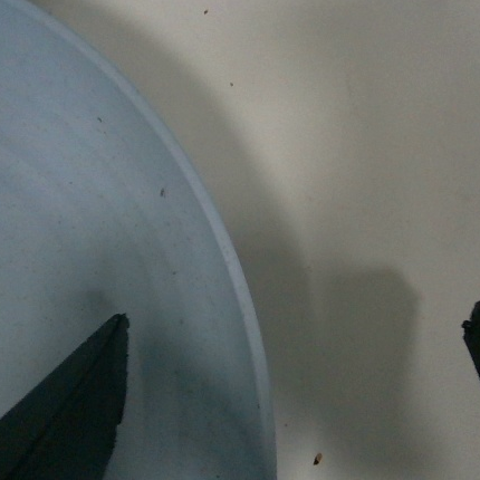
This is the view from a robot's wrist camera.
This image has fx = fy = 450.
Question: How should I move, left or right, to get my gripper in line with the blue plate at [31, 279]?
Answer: I'm going with left.

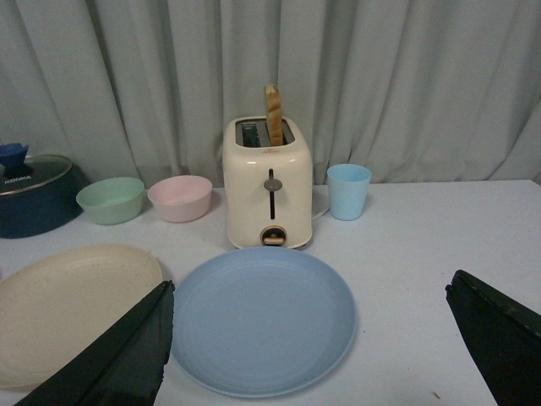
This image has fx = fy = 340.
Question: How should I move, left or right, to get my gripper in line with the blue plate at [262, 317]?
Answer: I'm going with left.

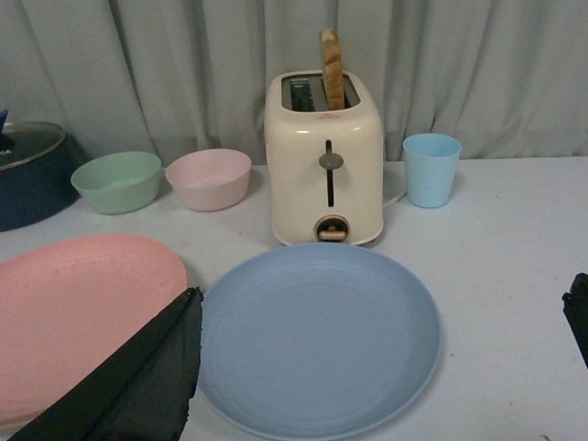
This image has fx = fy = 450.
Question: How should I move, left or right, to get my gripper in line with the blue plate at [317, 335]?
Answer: I'm going with left.

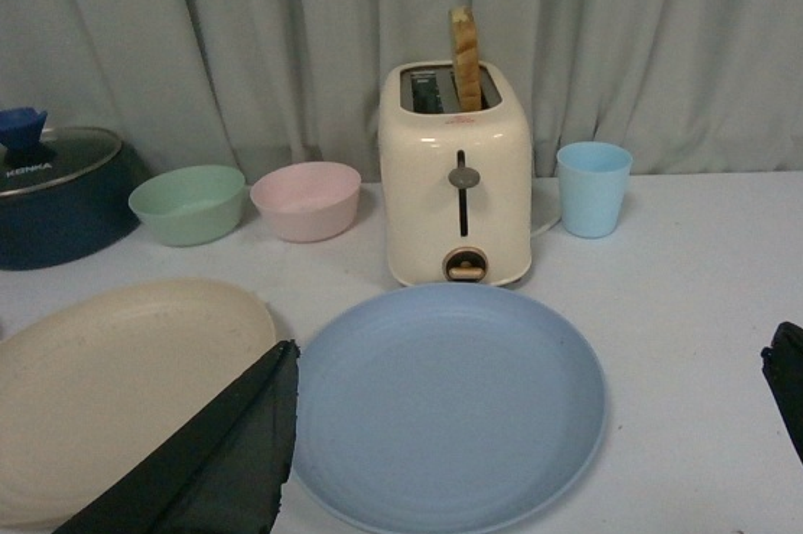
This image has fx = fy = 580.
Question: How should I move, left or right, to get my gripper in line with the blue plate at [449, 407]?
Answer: I'm going with left.

